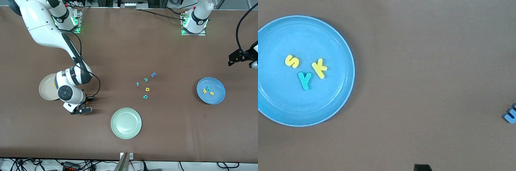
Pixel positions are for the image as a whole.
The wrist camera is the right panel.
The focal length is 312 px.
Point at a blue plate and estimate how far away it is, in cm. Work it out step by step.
Pixel: (264, 91)
Endpoints: (298, 15), (298, 126)
Size in pixels = 126 - 15 = 111 px
True size: about 19.8 cm
Depth = focal length * true size / size in pixels = 312 * 19.8 / 111 = 55.7 cm
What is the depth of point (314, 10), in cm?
55.4
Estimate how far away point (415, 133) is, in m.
0.582
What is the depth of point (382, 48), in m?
0.564
